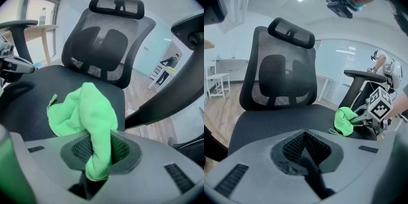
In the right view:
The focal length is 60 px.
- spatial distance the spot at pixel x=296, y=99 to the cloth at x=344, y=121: 29.7 cm
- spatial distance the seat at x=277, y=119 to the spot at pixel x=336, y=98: 239.4 cm
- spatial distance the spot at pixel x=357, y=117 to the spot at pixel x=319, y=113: 18.6 cm
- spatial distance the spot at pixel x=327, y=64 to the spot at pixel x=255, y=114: 285.4 cm
